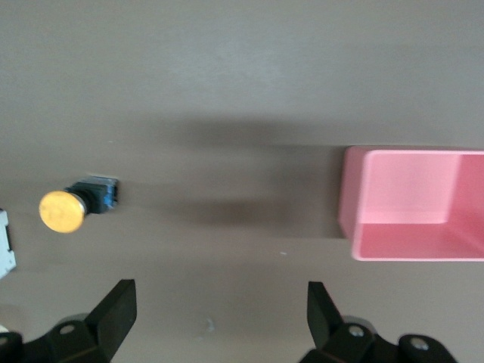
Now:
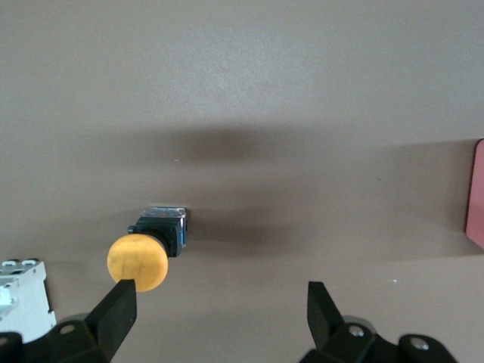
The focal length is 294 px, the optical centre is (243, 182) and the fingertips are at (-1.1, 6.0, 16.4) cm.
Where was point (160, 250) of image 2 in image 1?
[77, 204]
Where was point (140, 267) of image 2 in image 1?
[61, 214]
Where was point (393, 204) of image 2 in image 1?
[281, 191]
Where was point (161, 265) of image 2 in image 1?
[77, 214]
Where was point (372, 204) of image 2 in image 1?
[265, 190]
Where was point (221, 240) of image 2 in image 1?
[144, 207]
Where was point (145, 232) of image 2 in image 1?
[74, 192]
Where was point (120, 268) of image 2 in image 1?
[48, 213]
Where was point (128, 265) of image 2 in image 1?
[54, 212]
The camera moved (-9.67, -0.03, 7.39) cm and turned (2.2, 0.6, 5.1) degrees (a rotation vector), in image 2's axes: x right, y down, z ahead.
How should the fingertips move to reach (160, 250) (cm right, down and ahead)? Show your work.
Same point in image 1: (77, 204)
Lens distortion: small
With the camera's turn undone = (77, 204) rotated by (-2.2, -0.6, -5.1) degrees = (75, 231)
Parallax in x = 75 - 160 = -85 px
Pixels from centre = 75 - 243 = -168 px
Depth = (focal length × move right - pixels from centre × move ahead) / parallax = (294 × (-9.67) - (-168) × 7.39) / (-85) = (-2842.98 - (-1241.52)) / (-85) = -1601.46 / (-85) = 18.8 cm
Right of the camera = (x - centre x) × depth / focal length = (160 - 243) × 18.8 / 294 = -5.3 cm
Down from the camera = (y - centre y) × depth / focal length = (250 - 182) × 18.8 / 294 = 4.3 cm
From the fingertips = (right, down, depth) - fingertips = (-5.3, 4.3, 18.8) - (-1.1, 6.0, 16.4) = (-4.2, -1.7, 2.4) cm
Would closing now pinch that exact spot? no
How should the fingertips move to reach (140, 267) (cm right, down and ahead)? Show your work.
Same point in image 1: (61, 214)
Lens distortion: small
With the camera's turn undone = (61, 214) rotated by (-2.2, -0.6, -5.1) degrees = (60, 242)
Parallax in x = 60 - 140 = -80 px
Pixels from centre = 60 - 243 = -183 px
Depth = (focal length × move right - pixels from centre × move ahead) / parallax = (294 × (-9.67) - (-183) × 7.39) / (-80) = (-2842.98 - (-1352.37)) / (-80) = -1490.61 / (-80) = 18.6 cm
Right of the camera = (x - centre x) × depth / focal length = (140 - 243) × 18.6 / 294 = -6.5 cm
Down from the camera = (y - centre y) × depth / focal length = (267 - 182) × 18.6 / 294 = 5.4 cm
From the fingertips = (right, down, depth) - fingertips = (-6.5, 5.4, 18.6) - (-1.1, 6.0, 16.4) = (-5.4, -0.6, 2.2) cm
Would closing now pinch that exact spot? no
